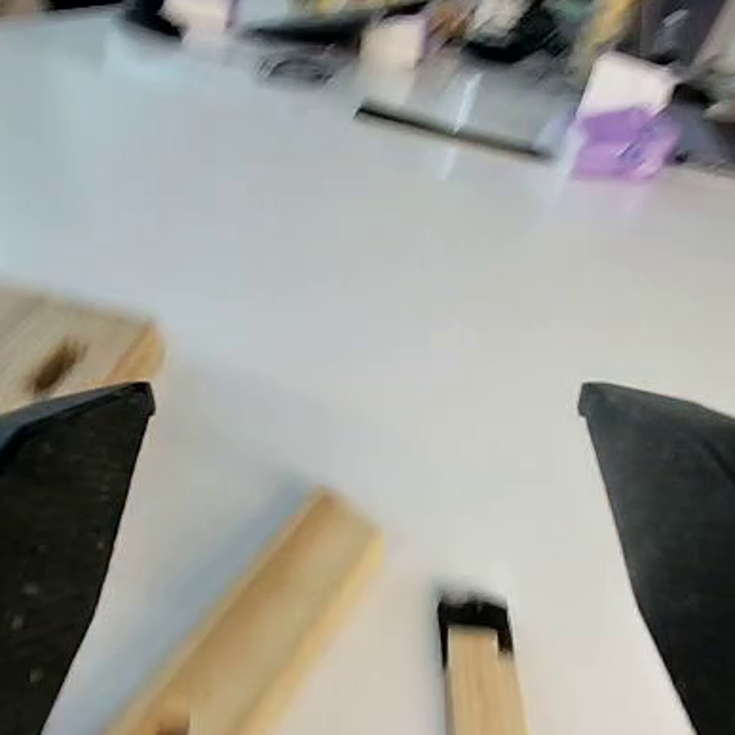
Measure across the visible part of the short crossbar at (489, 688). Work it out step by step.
Physical span ≈ 2.3 cm
Edge pixels: (444, 692), (518, 687)
Apparent span = √((518 − 444)² + (692 − 687)²) = 74 px
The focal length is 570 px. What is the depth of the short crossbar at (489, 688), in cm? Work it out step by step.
Distance from the camera = focal length × physical span / apparent span = 570 × 2.3 / 74 = 17.7 cm
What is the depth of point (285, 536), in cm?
19.8
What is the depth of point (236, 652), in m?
0.170
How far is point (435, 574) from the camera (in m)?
0.212
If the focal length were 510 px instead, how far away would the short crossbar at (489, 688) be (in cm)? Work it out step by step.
Distance from the camera = focal length × physical span / apparent span = 510 × 2.3 / 74 = 15.9 cm
